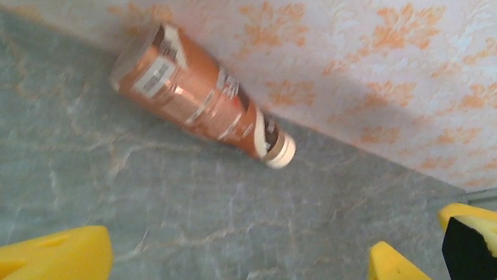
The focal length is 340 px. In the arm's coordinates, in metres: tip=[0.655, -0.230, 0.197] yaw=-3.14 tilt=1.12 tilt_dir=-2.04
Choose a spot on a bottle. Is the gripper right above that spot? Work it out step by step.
Bottle: pixel (194, 92)
Spot straight below the gripper: (90, 262)
Error right in the picture ≈ 0.026 m
Error up in the picture ≈ 0.105 m
Picture right, in the arm's axes = (cos(yaw), sin(yaw)) = (cos(-3.14), sin(-3.14)) = (-1.000, -0.002)
Picture up, in the arm's axes = (-sin(yaw), cos(yaw)) = (0.002, -1.000)
Move = error right · picture right + error up · picture up = 0.026 · (-1.000, -0.002) + 0.105 · (0.002, -1.000) = (-0.026, -0.105) m
New position = tip + move = (0.655, -0.230) + (-0.026, -0.105) = (0.629, -0.335) m
Distance to move = √((-0.026)² + (-0.105)²) = 0.108 m
Lined up (within 0.02 m)? 0.108 ≥ 0.02, so no
